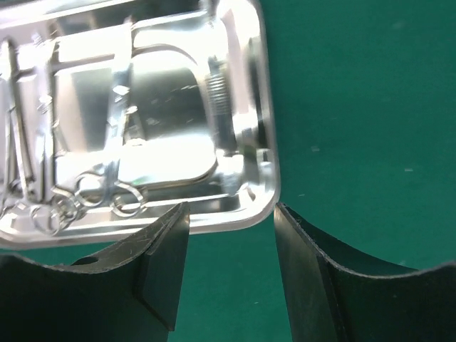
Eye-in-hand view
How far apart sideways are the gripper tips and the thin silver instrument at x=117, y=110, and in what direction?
left: 7.5 centimetres
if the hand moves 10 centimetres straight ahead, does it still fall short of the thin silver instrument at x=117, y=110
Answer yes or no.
no
